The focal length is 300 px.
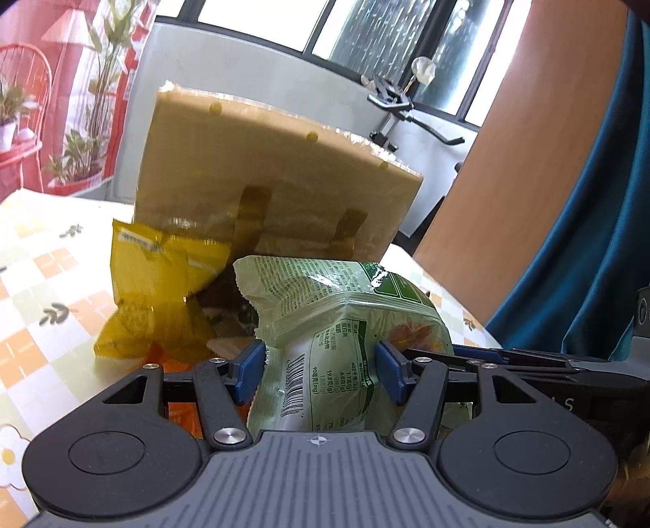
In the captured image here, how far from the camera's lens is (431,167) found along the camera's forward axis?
56.91 inches

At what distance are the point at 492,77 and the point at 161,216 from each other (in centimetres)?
182.8

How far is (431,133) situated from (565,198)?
116.3cm

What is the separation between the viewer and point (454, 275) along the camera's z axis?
0.649m

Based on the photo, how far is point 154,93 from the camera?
1.165m

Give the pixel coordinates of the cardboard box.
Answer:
(276, 171)

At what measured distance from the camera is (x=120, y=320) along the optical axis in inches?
7.93

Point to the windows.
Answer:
(389, 36)

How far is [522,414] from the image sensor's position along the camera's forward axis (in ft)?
0.197

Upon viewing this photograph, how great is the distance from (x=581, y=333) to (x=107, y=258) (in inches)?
25.55

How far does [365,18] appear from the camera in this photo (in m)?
1.417

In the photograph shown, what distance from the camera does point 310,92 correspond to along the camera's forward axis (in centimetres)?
148.7

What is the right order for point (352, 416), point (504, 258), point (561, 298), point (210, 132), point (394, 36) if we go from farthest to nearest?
point (394, 36) > point (504, 258) > point (561, 298) > point (210, 132) > point (352, 416)

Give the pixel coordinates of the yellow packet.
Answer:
[159,284]

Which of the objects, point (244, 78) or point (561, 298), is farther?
point (244, 78)

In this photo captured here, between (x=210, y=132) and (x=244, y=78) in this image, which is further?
(x=244, y=78)

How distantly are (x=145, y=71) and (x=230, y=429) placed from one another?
1.719 meters

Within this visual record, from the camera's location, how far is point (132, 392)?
77 millimetres

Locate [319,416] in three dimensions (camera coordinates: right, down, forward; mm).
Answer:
(-1, 59, 119)

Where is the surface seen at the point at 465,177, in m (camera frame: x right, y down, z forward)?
(0.335, -0.235, 0.631)
